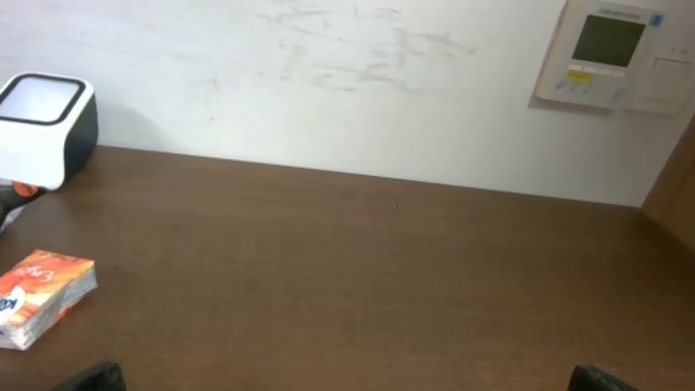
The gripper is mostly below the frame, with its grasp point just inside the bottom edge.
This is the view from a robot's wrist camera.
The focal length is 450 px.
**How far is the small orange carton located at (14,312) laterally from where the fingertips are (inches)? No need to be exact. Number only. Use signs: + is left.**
8

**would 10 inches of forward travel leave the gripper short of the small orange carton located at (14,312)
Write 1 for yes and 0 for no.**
0

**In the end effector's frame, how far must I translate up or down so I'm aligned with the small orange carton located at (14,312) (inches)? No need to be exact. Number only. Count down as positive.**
4

